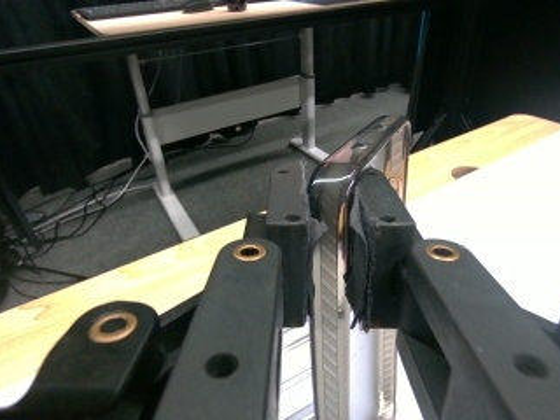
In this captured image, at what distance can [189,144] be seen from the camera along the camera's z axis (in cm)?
204.3

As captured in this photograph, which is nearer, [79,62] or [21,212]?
[79,62]

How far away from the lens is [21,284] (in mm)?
1301

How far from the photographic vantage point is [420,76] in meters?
1.392

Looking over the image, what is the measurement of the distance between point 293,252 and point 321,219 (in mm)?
15

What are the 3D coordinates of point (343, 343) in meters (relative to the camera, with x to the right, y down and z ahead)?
(0.018, 0.038, 0.107)

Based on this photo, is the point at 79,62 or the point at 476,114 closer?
the point at 79,62

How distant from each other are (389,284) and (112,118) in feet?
6.400

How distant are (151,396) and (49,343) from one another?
286 mm

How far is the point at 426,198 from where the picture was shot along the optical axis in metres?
0.388

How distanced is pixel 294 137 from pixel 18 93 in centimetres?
126.0

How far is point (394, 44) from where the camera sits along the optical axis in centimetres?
246.6

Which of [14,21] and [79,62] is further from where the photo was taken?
[14,21]

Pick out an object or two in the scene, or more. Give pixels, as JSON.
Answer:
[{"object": "thin clear panel", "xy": [361, 158]}]

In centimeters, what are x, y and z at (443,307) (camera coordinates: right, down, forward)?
(2.8, 1.7, 6.3)

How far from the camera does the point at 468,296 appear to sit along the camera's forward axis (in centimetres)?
6.4

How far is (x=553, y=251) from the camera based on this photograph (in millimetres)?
311

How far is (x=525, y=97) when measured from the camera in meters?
1.252
